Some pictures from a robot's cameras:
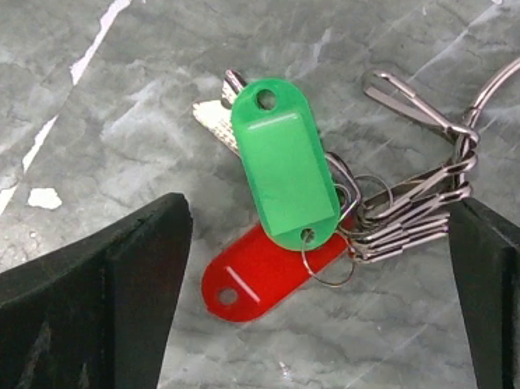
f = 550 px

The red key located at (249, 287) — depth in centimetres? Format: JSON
{"value_cm": 16.3}
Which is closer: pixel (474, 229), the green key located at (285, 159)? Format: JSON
{"value": "pixel (474, 229)"}
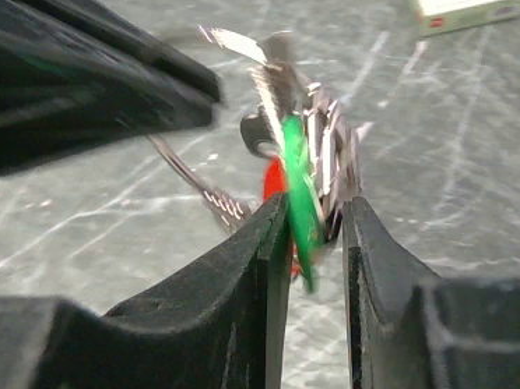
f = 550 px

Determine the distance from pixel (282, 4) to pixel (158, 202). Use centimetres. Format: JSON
{"value_cm": 24.4}
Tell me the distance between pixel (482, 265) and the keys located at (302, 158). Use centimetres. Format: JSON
{"value_cm": 34.3}
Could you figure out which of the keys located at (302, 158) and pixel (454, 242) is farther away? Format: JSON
{"value": "pixel (454, 242)"}
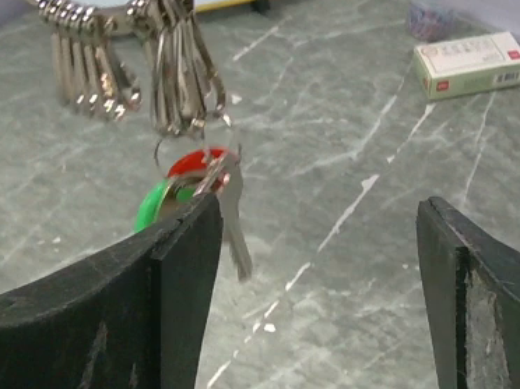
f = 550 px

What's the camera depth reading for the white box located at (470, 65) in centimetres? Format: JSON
{"value_cm": 54.1}
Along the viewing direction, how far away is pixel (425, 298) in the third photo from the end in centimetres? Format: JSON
{"value_cm": 16.5}
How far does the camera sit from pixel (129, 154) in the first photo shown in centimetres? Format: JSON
{"value_cm": 16.1}
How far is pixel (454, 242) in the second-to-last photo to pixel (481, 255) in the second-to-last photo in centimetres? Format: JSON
{"value_cm": 2.4}
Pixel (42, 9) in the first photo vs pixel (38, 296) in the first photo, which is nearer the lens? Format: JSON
{"value": "pixel (38, 296) in the first photo"}
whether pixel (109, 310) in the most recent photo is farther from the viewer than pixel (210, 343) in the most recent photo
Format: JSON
{"value": false}
